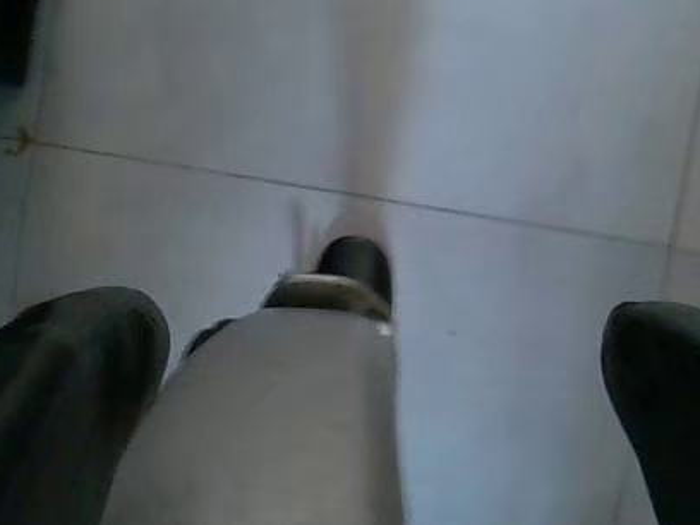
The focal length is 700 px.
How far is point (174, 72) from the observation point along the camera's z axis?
24.11 inches

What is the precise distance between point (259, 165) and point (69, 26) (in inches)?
8.30

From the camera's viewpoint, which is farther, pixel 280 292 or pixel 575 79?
pixel 575 79

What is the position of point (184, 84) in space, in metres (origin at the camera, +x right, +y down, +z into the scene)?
(-0.146, -0.156, 0.612)

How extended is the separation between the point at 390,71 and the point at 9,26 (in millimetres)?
320

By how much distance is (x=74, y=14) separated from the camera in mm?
615

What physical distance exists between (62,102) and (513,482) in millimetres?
530

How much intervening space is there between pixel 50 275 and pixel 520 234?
1.382ft

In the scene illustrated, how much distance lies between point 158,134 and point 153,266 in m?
0.12

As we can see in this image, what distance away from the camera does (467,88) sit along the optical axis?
1.967ft

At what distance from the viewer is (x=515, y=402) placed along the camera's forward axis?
2.029 feet

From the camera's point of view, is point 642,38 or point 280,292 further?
point 642,38

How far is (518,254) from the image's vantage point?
60.9 cm

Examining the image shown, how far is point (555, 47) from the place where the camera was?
1.948 ft

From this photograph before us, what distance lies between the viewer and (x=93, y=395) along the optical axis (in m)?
0.08

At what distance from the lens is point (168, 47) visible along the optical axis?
0.61m

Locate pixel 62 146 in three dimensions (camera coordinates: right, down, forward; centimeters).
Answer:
(-25.9, -10.4, 62.4)

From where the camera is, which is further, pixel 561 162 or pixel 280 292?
pixel 561 162

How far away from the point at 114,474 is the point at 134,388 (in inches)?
0.46

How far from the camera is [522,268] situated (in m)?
0.61

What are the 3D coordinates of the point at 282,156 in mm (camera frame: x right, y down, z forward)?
(-60, -93, 611)
